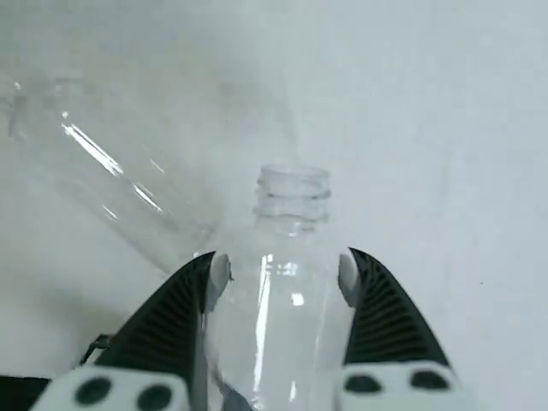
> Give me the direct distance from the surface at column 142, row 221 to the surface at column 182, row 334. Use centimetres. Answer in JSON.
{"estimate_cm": 12.9}
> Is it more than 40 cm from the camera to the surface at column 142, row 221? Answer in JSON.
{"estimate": false}
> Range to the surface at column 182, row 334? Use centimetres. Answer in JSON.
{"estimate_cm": 9.3}
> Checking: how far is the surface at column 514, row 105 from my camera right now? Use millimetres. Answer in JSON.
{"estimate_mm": 166}
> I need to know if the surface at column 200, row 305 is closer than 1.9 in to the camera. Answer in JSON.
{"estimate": false}
